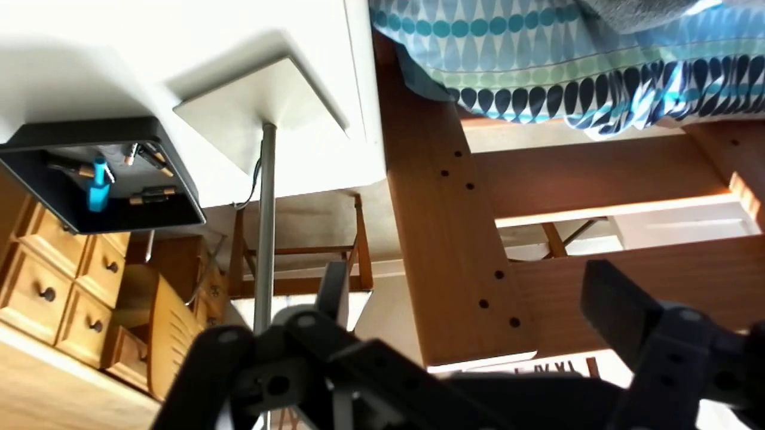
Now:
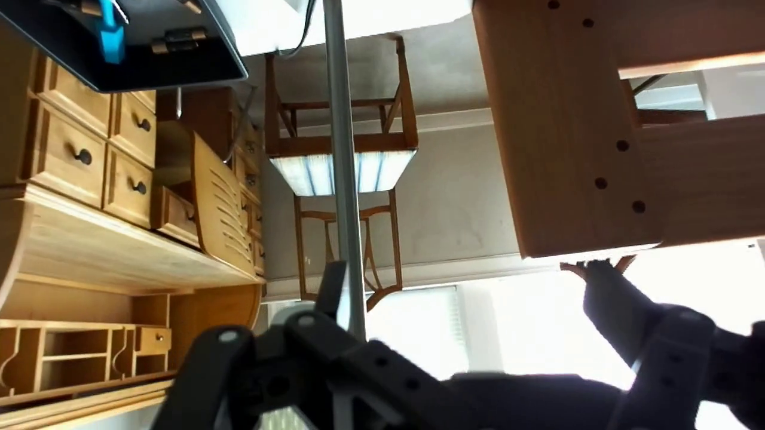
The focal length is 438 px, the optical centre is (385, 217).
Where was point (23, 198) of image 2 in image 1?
out of view
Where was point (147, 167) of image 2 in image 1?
[108, 307]
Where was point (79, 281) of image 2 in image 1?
out of view
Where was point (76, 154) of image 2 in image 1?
[42, 292]
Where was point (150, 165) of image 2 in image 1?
[111, 305]
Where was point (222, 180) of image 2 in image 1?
[181, 320]
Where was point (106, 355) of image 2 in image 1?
out of view
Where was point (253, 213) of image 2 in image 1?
hidden
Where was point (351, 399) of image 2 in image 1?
on the gripper
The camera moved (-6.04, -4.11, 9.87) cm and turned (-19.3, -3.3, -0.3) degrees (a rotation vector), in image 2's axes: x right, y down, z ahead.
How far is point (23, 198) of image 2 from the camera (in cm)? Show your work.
In image 1: out of view, so can't triangulate
Depth by eye: about 69.5 cm
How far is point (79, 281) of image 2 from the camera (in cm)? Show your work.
In image 1: out of view, so can't triangulate
Depth by eye: about 132.7 cm
